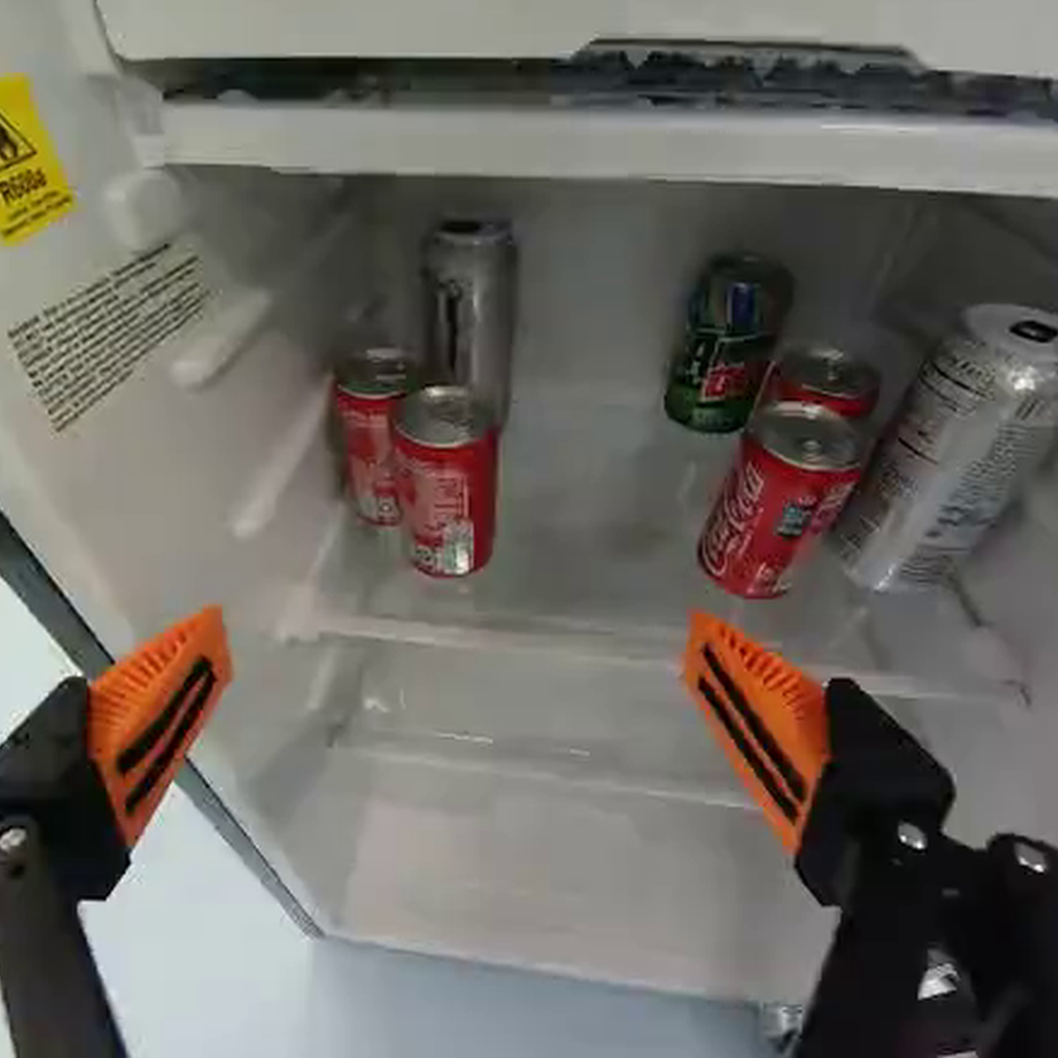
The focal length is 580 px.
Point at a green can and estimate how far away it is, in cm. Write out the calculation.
Pixel: (725, 344)
Edges: (695, 431), (753, 257)
Apparent size = sqrt((753 - 695)^2 + (431 - 257)^2) = 183 px
Physical size ≈ 12.9 cm
Distance from the camera = focal length * physical size / apparent size = 580 * 12.9 / 183 = 40.9 cm
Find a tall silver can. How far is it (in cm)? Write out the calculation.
Pixel: (967, 450)
Edges: (904, 407), (1019, 491)
Apparent size = sqrt((1019 - 904)^2 + (491 - 407)^2) = 142 px
Physical size ≈ 6.6 cm
Distance from the camera = focal length * physical size / apparent size = 580 * 6.6 / 142 = 27.0 cm
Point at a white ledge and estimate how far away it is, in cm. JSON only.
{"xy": [629, 136], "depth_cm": 16.0}
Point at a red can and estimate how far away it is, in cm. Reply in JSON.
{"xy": [448, 486], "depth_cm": 30.7}
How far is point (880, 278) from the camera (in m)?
0.417
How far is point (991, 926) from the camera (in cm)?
10.0
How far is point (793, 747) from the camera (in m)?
0.125
